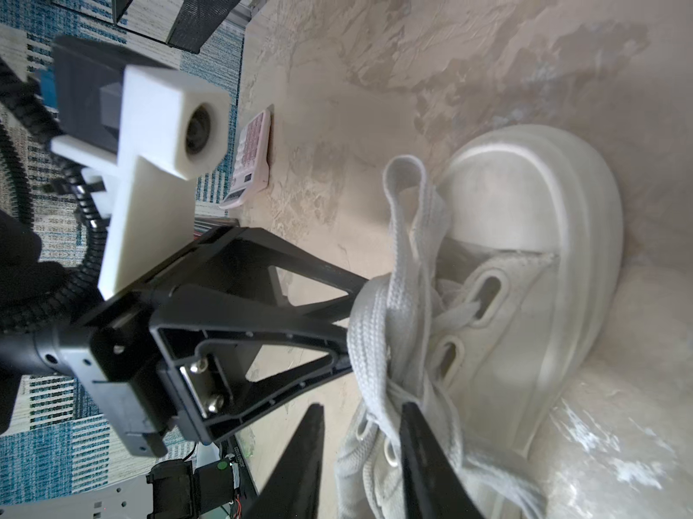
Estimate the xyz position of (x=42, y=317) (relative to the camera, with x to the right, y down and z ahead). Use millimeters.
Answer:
(-142, 26, 146)

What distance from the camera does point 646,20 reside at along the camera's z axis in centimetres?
11.4

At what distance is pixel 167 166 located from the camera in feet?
0.352

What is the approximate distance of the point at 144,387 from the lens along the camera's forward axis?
0.117 m

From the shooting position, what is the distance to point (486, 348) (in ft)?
0.369

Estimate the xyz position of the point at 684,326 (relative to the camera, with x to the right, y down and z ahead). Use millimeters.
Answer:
(130, 24, 105)

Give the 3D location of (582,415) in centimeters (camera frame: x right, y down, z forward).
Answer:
(11.0, 6.8, 13.1)

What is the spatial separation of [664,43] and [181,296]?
21.5cm

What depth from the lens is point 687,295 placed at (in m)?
0.104

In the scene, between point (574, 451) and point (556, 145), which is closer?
point (556, 145)

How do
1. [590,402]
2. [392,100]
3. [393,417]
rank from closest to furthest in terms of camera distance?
[393,417] < [590,402] < [392,100]

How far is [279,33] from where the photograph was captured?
43.8cm

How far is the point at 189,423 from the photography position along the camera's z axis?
0.426 ft

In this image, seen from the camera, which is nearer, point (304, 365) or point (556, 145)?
point (556, 145)

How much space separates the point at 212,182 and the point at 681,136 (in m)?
0.724

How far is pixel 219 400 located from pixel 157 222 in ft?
0.251

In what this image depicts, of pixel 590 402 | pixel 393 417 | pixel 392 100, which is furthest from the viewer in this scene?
pixel 392 100

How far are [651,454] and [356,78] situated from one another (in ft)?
1.017

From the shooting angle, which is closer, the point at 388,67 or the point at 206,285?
the point at 206,285

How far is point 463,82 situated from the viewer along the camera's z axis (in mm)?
184

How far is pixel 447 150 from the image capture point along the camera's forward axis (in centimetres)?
19.4

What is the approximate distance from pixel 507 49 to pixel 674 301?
5.65 inches

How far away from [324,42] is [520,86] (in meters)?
0.254
